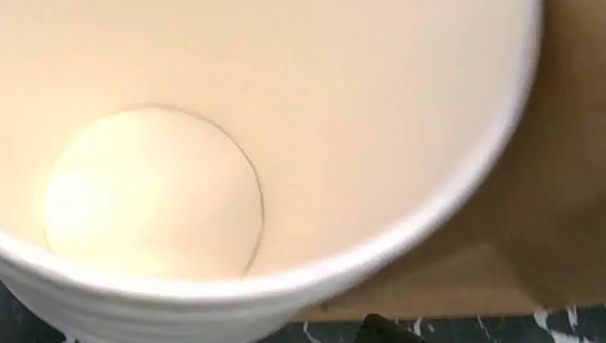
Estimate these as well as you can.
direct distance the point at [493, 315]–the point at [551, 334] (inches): 1.0
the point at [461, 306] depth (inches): 10.2
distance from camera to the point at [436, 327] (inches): 10.3
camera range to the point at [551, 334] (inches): 10.8
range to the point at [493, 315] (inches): 10.6
